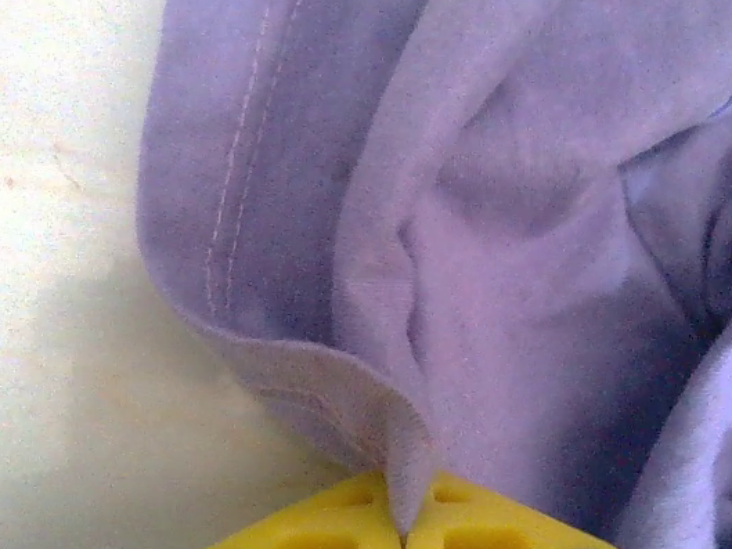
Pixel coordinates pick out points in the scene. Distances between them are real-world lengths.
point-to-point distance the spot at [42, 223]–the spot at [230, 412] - 4.2cm
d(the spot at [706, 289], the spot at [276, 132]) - 9.6cm
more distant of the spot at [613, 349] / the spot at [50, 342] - the spot at [613, 349]
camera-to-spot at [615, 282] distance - 11.6cm
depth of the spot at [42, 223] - 8.6cm
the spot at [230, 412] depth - 9.3cm
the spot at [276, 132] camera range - 9.9cm
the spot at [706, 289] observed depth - 11.4cm
